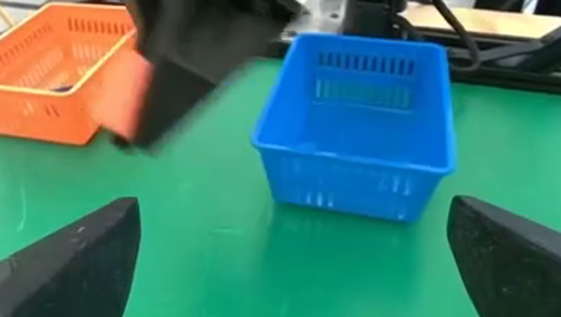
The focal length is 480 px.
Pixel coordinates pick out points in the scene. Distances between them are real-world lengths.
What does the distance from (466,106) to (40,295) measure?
0.391 meters

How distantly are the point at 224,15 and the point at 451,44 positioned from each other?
332 millimetres

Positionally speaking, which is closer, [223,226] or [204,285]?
[204,285]

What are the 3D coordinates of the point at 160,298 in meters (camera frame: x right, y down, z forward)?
(-0.066, 0.076, 0.258)

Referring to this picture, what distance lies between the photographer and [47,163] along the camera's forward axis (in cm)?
34.3

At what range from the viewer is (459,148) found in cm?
35.9

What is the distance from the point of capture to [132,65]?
0.598 ft

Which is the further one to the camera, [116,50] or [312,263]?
[116,50]

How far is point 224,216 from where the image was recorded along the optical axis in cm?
30.5

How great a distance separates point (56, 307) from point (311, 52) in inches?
13.05

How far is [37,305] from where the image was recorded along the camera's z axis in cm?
6.5

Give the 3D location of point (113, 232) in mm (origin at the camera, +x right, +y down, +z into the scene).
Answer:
(-32, 14, 89)

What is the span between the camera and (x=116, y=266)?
0.303 feet

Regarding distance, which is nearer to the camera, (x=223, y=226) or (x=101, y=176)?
(x=223, y=226)

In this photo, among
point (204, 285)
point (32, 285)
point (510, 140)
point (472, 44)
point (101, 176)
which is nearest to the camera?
point (32, 285)

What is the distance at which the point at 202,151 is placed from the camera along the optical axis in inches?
13.96

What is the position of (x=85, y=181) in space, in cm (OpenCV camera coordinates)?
(-13.9, 1.6, 32.9)

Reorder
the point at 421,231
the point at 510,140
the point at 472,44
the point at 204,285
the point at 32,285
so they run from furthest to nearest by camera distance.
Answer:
the point at 472,44, the point at 510,140, the point at 421,231, the point at 204,285, the point at 32,285

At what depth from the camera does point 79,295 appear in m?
0.077

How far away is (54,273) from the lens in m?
0.069

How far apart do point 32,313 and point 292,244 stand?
0.230m

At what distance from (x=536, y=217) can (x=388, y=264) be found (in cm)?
10.4

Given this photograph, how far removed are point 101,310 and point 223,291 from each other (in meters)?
0.182
